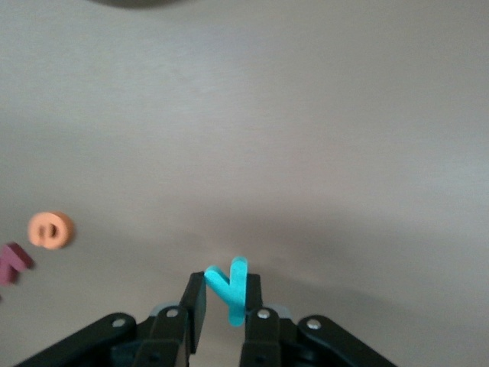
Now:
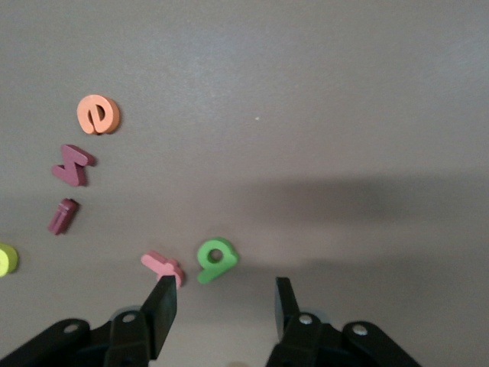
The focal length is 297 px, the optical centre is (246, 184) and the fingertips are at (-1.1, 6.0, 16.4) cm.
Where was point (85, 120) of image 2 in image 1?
[34, 233]
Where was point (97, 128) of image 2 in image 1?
[44, 242]
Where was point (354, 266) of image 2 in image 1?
out of view
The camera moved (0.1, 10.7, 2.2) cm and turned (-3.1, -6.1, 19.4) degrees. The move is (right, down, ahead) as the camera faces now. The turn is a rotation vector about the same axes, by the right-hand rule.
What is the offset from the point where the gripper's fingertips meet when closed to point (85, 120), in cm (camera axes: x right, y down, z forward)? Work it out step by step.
Match in image 1: (34, 233)
Lens distortion: small
Without the rotation = (34, 233) rotated by (3.1, 6.1, -19.4) degrees = (103, 272)
Disparity in y = 272 - 120 = 152 px
Pixels from centre = 272 - 184 = 88 px
Depth = (focal length × move down - pixels from centre × move ahead) / disparity = (297 × 10.7 - 88 × 2.2) / 152 = (3177.9 - 193.6) / 152 = 2984.3 / 152 = 19.6 cm
Right of the camera = (x - centre x) × depth / focal length = (85 - 246) × 19.6 / 297 = -10.6 cm
Down from the camera = (y - centre y) × depth / focal length = (120 - 184) × 19.6 / 297 = -4.2 cm
Offset = (right, down, depth) - fingertips = (-10.6, -4.2, 19.6) - (-1.1, 6.0, 16.4) = (-9.5, -10.2, 3.2) cm
Between the fingers? no
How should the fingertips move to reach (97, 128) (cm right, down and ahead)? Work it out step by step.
Match in image 1: (44, 242)
Lens distortion: small
Without the rotation = (44, 242) rotated by (3.1, 6.1, -19.4) degrees = (114, 277)
Disparity in y = 277 - 128 = 149 px
Pixels from centre = 277 - 184 = 93 px
Depth = (focal length × move down - pixels from centre × move ahead) / disparity = (297 × 10.7 - 93 × 2.2) / 149 = (3177.9 - 204.6) / 149 = 2973.3 / 149 = 20.0 cm
Right of the camera = (x - centre x) × depth / focal length = (97 - 246) × 20.0 / 297 = -10.0 cm
Down from the camera = (y - centre y) × depth / focal length = (128 - 184) × 20.0 / 297 = -3.8 cm
Offset = (right, down, depth) - fingertips = (-10.0, -3.8, 20.0) - (-1.1, 6.0, 16.4) = (-8.9, -9.8, 3.6) cm
Between the fingers? no
